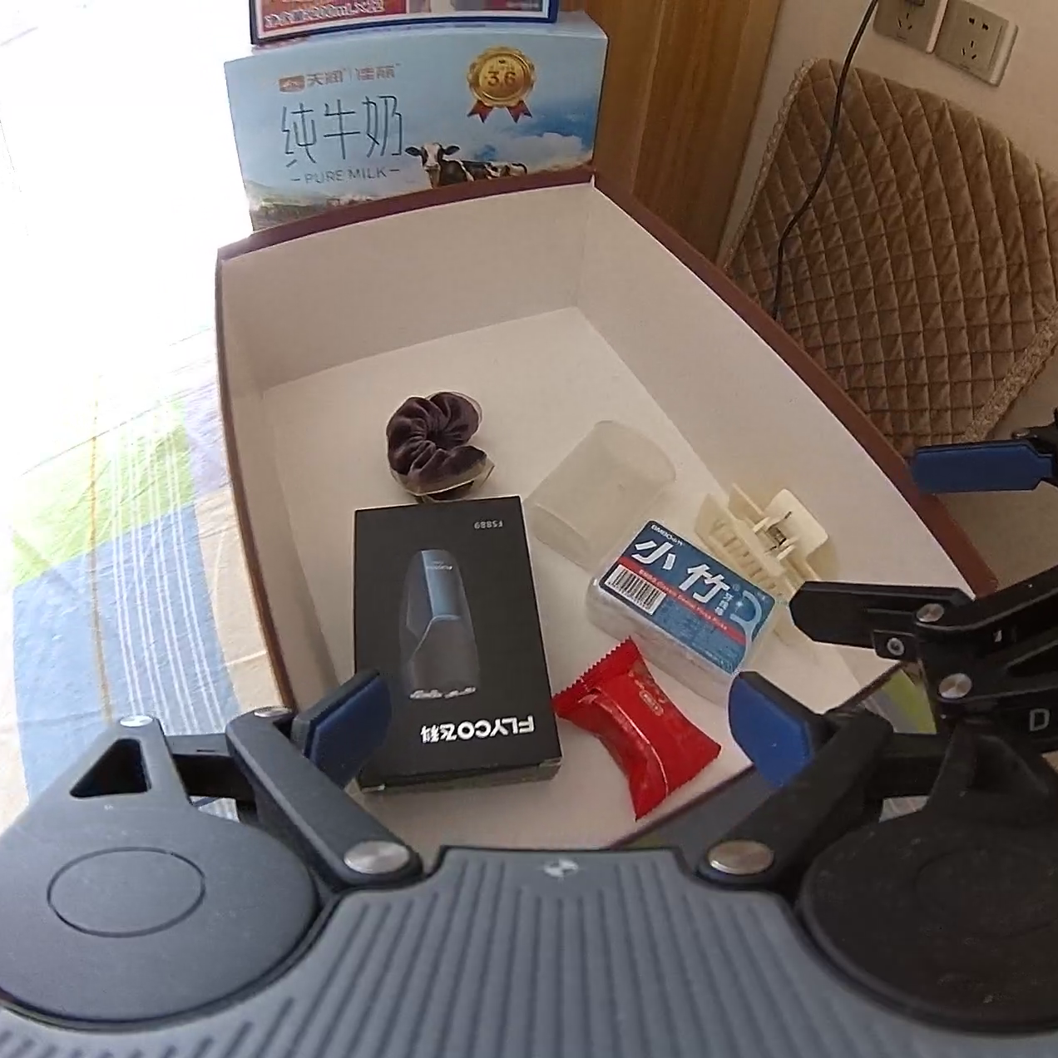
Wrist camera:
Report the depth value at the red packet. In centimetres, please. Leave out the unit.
26.0

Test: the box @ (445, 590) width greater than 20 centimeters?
No.

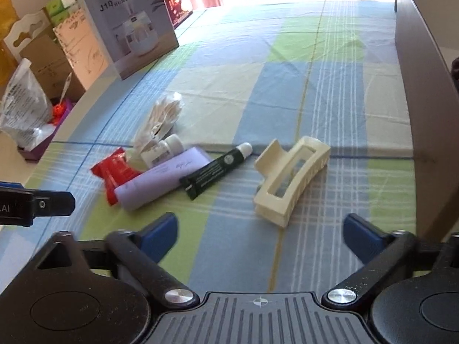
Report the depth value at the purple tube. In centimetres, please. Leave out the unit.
26.5

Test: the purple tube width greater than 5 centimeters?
No.

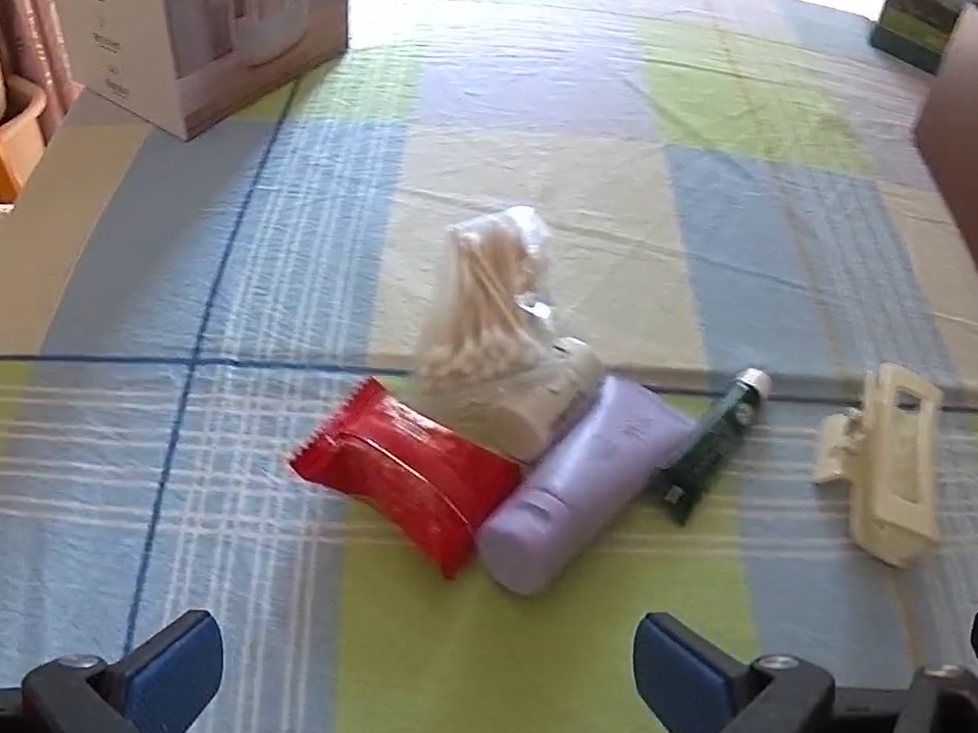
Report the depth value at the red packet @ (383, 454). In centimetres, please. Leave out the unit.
25.7

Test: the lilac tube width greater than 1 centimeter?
Yes.

